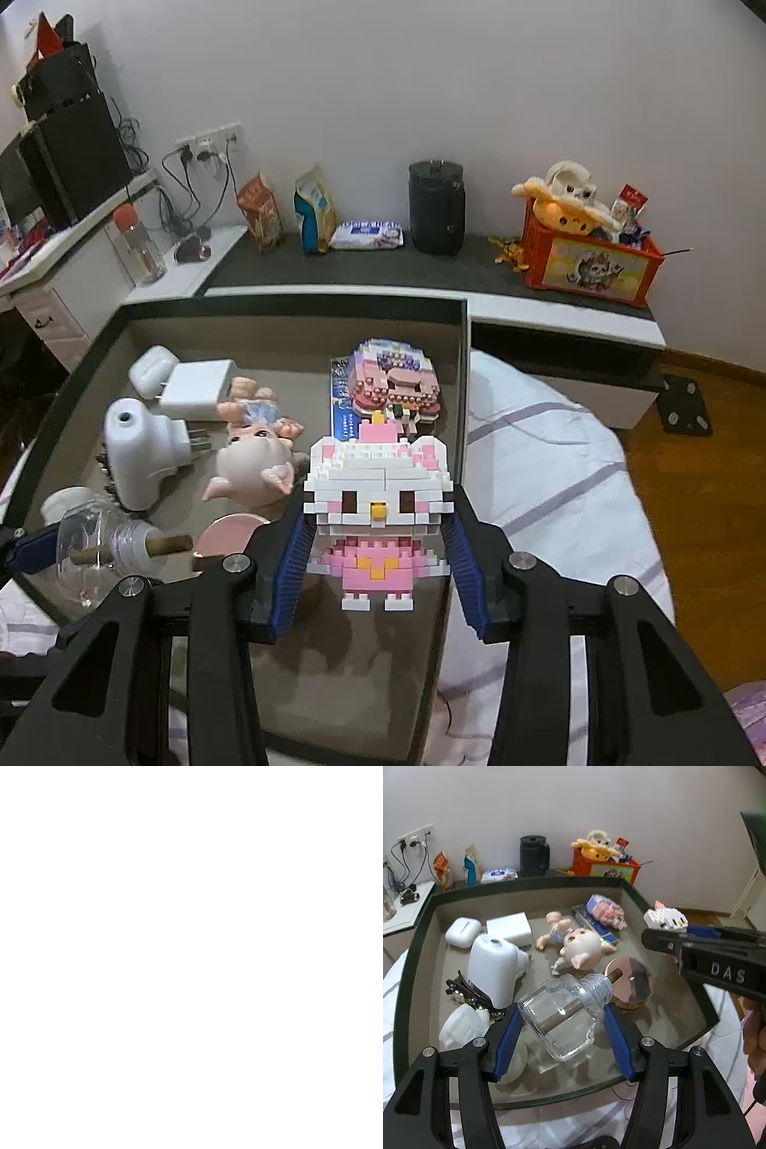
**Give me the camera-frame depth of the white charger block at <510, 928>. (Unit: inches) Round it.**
Approximately 8 inches.

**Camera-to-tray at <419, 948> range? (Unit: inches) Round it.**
Approximately 5 inches.

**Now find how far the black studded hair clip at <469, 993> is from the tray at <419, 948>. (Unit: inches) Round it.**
Approximately 3 inches.

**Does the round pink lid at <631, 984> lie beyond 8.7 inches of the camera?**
No.

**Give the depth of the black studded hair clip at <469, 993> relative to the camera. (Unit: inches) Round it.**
Approximately 6 inches.

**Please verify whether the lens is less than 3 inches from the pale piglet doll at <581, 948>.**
No.

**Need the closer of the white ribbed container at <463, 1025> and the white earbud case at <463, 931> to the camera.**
The white ribbed container.

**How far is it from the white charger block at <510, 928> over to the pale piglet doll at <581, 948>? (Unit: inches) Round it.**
Approximately 3 inches.

